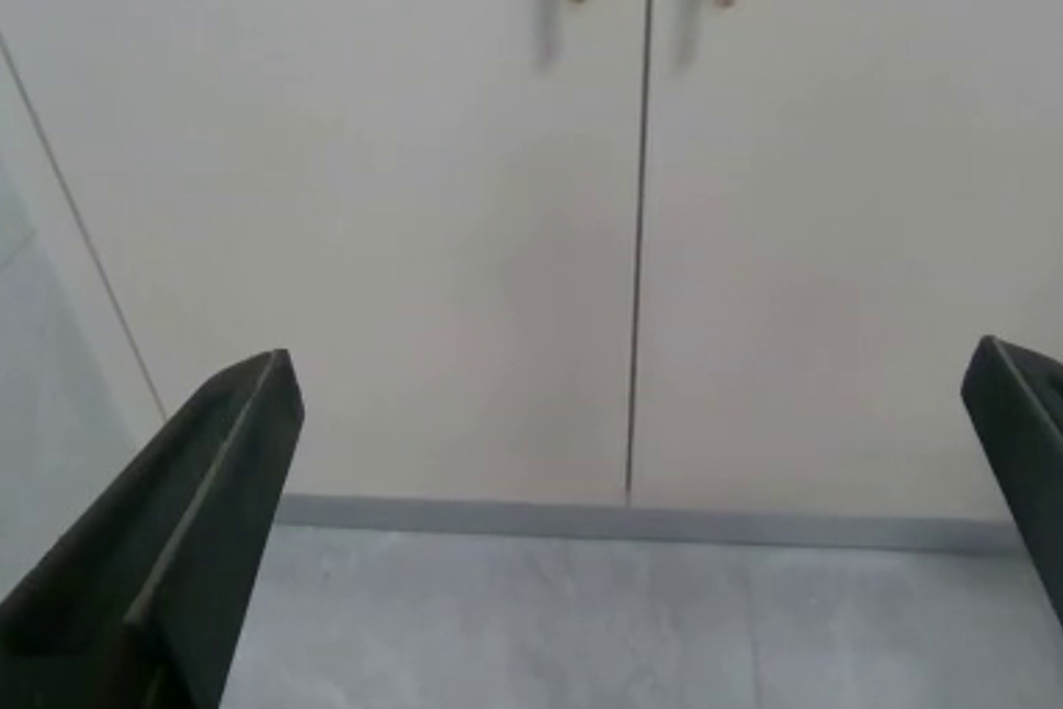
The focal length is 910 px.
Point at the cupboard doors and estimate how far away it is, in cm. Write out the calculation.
Location: (629, 156)
Edges: (73, 204), (638, 204)
Size in pixels = 638 - 73 = 565 px
True size ~ 40.8 cm
Depth = focal length * true size / size in pixels = 910 * 40.8 / 565 = 65.7 cm
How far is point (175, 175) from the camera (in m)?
0.631
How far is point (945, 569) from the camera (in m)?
0.941
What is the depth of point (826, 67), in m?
0.554
